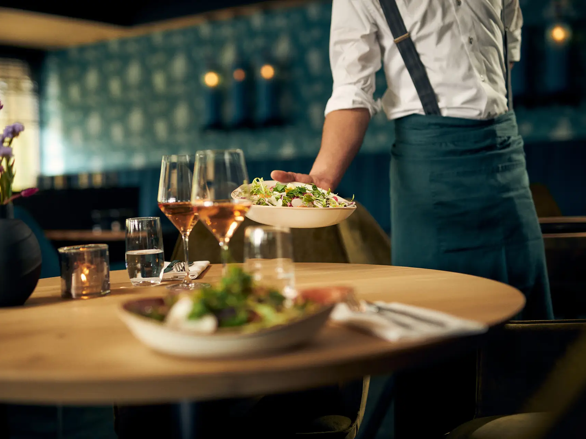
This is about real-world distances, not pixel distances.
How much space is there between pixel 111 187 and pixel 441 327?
639cm

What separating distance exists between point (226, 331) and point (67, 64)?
951 centimetres

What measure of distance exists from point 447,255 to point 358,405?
51 cm

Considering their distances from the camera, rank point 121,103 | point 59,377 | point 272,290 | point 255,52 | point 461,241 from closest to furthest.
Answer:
point 59,377, point 272,290, point 461,241, point 255,52, point 121,103

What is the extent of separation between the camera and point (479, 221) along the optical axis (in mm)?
1678

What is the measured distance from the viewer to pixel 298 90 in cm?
690

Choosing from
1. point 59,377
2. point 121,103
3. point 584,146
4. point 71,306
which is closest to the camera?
point 59,377

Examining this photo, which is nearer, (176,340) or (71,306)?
(176,340)

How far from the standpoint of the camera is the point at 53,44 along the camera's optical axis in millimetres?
9038

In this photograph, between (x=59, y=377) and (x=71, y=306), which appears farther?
(x=71, y=306)

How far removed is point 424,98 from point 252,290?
1.19 metres

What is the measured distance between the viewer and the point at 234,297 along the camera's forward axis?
66 centimetres

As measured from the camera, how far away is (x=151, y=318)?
2.17 ft

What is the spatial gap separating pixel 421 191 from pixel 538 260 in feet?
1.20

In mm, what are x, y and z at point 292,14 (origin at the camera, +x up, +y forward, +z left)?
(2310, 6923, 4)

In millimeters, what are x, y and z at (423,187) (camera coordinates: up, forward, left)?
(89, 1734, -366)

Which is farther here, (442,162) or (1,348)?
(442,162)

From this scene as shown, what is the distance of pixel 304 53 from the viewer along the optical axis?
22.4 ft

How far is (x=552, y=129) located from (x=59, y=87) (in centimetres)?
712

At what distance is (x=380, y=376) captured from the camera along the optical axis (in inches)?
142

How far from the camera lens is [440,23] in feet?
5.60

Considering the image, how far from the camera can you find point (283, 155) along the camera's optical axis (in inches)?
282

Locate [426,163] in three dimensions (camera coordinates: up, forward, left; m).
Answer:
(0.16, 1.73, -0.37)
